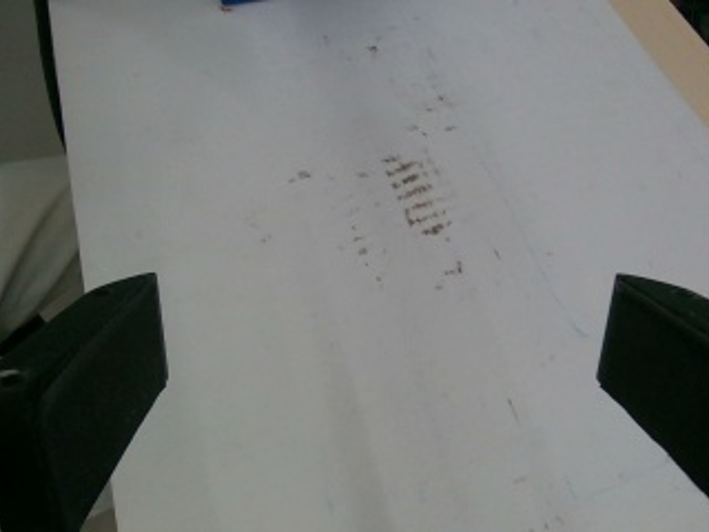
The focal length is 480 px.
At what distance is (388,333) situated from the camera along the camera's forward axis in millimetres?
313

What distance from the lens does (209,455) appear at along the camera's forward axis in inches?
10.77

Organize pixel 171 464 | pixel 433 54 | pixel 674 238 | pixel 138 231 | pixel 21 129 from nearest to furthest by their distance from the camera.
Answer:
1. pixel 171 464
2. pixel 138 231
3. pixel 674 238
4. pixel 433 54
5. pixel 21 129

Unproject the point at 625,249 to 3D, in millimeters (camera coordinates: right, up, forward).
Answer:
(196, 12, 355)

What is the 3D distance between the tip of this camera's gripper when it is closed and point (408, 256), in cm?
22.7

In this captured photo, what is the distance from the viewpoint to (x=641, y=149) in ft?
1.296

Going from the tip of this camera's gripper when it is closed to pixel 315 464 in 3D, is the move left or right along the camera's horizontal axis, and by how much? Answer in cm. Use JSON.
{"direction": "left", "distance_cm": 2.7}

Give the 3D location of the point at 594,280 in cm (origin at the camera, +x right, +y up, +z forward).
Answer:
(16.8, -1.0, 34.2)

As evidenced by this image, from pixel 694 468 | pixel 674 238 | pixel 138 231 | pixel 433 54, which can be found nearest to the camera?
pixel 694 468

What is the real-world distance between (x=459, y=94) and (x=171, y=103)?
23.3 cm

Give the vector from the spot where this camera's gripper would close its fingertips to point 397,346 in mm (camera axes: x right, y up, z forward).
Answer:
(23, -45, 197)

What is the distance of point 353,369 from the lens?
30.1 centimetres

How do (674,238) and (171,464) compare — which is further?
(674,238)

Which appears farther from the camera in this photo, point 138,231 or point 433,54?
point 433,54

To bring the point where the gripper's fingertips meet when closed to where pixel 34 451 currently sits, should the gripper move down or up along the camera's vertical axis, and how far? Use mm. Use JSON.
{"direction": "down", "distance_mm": 17}

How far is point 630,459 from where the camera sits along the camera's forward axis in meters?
0.295

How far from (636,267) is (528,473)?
0.169m

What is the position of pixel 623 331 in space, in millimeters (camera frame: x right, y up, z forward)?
(49, -12, 90)

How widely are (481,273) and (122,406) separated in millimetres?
289

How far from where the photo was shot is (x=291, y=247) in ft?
1.087

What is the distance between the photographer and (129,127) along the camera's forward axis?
359 millimetres

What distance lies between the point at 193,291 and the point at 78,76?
215 millimetres

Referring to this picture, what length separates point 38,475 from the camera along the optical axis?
59 mm

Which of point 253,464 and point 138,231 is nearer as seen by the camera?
point 253,464

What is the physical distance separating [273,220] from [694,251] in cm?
30.7

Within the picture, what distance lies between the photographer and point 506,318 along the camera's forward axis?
1.065 feet

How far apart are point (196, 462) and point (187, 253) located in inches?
5.23
